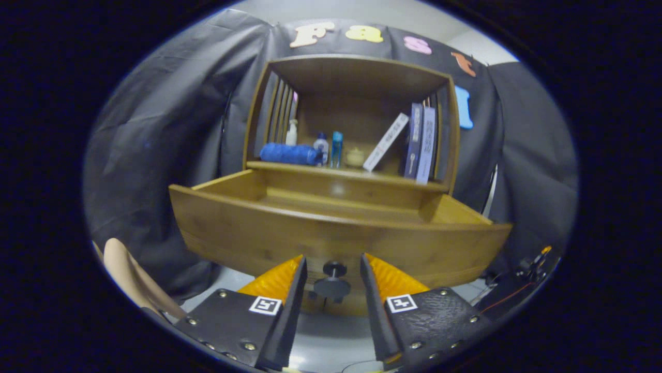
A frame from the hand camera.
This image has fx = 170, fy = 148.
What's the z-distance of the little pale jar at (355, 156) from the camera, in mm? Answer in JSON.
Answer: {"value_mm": 606}
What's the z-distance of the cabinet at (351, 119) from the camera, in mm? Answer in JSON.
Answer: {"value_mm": 671}
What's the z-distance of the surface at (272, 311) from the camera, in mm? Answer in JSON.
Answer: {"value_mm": 57}
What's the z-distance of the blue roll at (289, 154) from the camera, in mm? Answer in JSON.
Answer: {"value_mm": 444}
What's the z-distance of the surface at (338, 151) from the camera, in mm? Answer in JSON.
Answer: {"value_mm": 631}
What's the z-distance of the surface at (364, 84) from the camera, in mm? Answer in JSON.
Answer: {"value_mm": 500}
